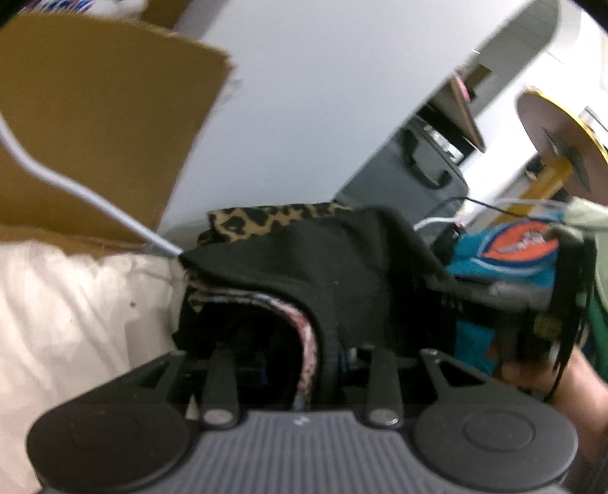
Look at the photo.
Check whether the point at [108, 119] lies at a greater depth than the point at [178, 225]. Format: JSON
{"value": false}
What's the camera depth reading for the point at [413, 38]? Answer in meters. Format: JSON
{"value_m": 0.191}
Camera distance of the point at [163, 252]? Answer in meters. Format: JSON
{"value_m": 0.252}
